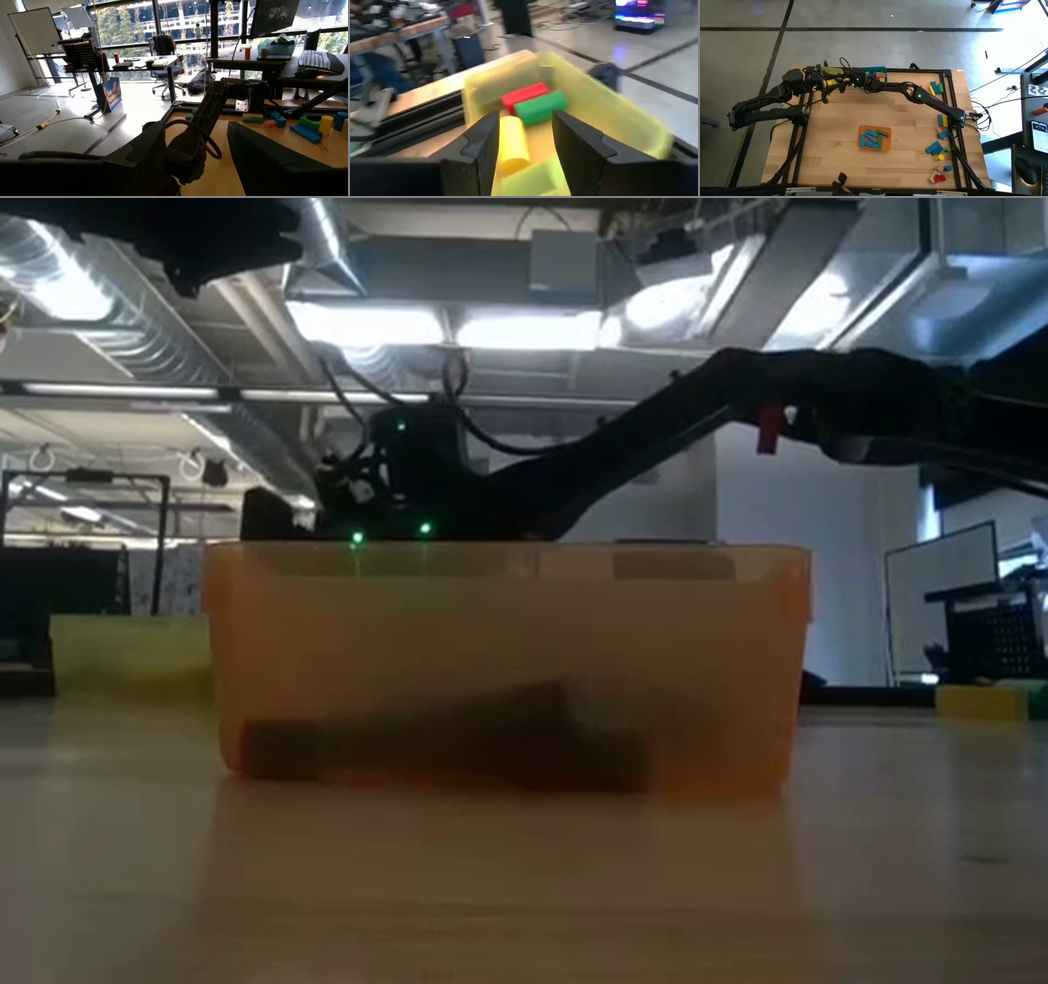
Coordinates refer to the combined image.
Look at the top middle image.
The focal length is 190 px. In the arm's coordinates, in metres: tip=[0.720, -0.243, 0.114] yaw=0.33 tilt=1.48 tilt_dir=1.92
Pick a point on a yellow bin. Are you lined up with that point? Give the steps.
Yellow bin: at (614, 115)
Spot straight below the gripper: (537, 178)
Offset right in the image ≈ 0.074 m
Offset up in the image ≈ 0.047 m
Image right, in the arm's axes = (cos(yaw), sin(yaw)) = (cos(0.33), sin(0.33)) = (0.946, 0.324)
Image up, in the arm's axes = (-sin(yaw), cos(yaw)) = (-0.324, 0.946)
Move = offset right × image right + offset up × image up = 0.074 × (0.946, 0.324) + 0.047 × (-0.324, 0.946) = (0.055, 0.068) m
Target = tip + move = (0.720, -0.243) + (0.055, 0.068) = (0.775, -0.175) m
Distance to move = √(0.055² + 0.068²) = 0.087 m
Lined up (within 0.02 m)? 0.087 ≥ 0.02, so no
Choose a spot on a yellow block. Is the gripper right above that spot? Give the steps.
Yellow block: at (513, 143)
Spot straight below the gripper: (537, 178)
Offset right in the image ≈ -0.018 m
Offset up in the image ≈ 0.057 m
Image right, in the arm's axes = (cos(yaw), sin(yaw)) = (cos(0.33), sin(0.33)) = (0.946, 0.324)
Image up, in the arm's axes = (-sin(yaw), cos(yaw)) = (-0.324, 0.946)
Move = offset right × image right + offset up × image up = -0.018 × (0.946, 0.324) + 0.057 × (-0.324, 0.946) = (-0.035, 0.048) m
Target = tip + move = (0.720, -0.243) + (-0.035, 0.048) = (0.685, -0.195) m
Distance to move = √((-0.035)² + 0.048²) = 0.059 m
Lined up (within 0.02 m)? 0.059 ≥ 0.02, so no
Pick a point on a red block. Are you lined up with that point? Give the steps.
Red block: at (524, 95)
Spot straight below the gripper: (537, 178)
Offset right in the image ≈ 0.001 m
Offset up in the image ≈ 0.139 m
Image right, in the arm's axes = (cos(yaw), sin(yaw)) = (cos(0.33), sin(0.33)) = (0.946, 0.324)
Image up, in the arm's axes = (-sin(yaw), cos(yaw)) = (-0.324, 0.946)
Move = offset right × image right + offset up × image up = 0.001 × (0.946, 0.324) + 0.139 × (-0.324, 0.946) = (-0.044, 0.132) m
Target = tip + move = (0.720, -0.243) + (-0.044, 0.132) = (0.676, -0.111) m
Distance to move = √((-0.044)² + 0.132²) = 0.139 m
Lined up (within 0.02 m)? 0.139 ≥ 0.02, so no
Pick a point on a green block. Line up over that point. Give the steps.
Green block: at (539, 107)
Spot straight below the gripper: (537, 178)
Offset right in the image ≈ 0.016 m
Offset up in the image ≈ 0.110 m
Image right, in the arm's axes = (cos(yaw), sin(yaw)) = (cos(0.33), sin(0.33)) = (0.946, 0.324)
Image up, in the arm's axes = (-sin(yaw), cos(yaw)) = (-0.324, 0.946)
Move = offset right × image right + offset up × image up = 0.016 × (0.946, 0.324) + 0.110 × (-0.324, 0.946) = (-0.021, 0.109) m
Target = tip + move = (0.720, -0.243) + (-0.021, 0.109) = (0.699, -0.134) m
Distance to move = √((-0.021)² + 0.109²) = 0.111 m
Lined up to begin with (within 0.02 m)? 0.111 ≥ 0.02, so no
